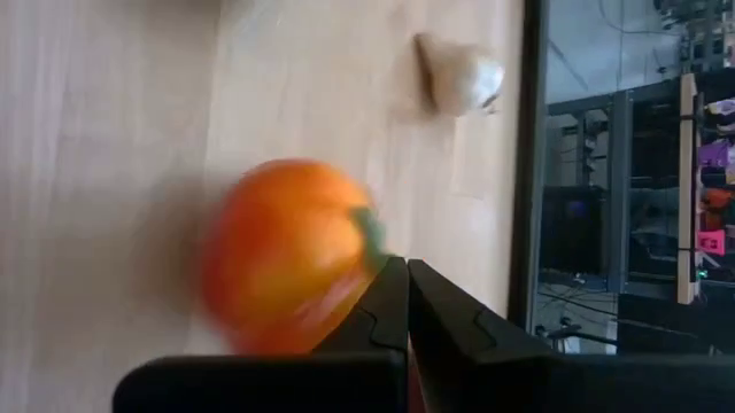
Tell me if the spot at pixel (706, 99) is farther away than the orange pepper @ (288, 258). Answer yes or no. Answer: yes
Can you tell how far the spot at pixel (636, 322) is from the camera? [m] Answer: about 2.430 m
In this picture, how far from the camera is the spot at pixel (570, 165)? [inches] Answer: about 104.3 in
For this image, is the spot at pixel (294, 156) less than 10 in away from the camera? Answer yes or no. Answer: yes
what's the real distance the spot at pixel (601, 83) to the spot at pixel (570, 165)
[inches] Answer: about 68.0 in
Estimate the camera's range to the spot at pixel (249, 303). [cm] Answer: about 11.0 cm
